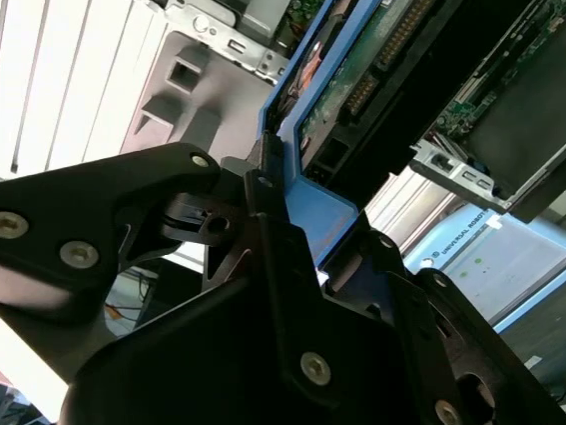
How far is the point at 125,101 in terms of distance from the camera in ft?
1.488

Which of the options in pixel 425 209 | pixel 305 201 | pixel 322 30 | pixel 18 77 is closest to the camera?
pixel 305 201

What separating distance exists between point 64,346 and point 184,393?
0.074 ft

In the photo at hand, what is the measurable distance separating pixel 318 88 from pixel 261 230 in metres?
0.081

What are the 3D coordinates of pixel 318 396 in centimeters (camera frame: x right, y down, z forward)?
(0.6, 2.9, 6.2)

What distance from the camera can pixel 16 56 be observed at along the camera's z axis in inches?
16.75

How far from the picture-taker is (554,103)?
338 millimetres

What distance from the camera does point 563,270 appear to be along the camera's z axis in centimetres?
56.0

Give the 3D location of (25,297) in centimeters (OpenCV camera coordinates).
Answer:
(-4.3, 1.4, 6.5)

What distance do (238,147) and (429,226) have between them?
0.272 m

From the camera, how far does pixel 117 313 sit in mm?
1629

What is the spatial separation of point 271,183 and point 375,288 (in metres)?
0.043

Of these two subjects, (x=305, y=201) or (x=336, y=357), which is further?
(x=305, y=201)

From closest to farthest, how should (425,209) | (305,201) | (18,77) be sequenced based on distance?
(305,201)
(18,77)
(425,209)

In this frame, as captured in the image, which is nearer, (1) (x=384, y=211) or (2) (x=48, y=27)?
(2) (x=48, y=27)

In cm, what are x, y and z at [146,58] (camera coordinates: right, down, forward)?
(-15.0, -16.9, 42.6)

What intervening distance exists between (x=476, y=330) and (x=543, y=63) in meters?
0.385

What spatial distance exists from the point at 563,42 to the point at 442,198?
21.3 cm

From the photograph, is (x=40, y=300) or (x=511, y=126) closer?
(x=40, y=300)

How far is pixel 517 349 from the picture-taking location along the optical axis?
197.2 cm

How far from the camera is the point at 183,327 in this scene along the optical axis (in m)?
0.070

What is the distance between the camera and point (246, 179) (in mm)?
120

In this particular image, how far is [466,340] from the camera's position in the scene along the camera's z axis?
0.107 m
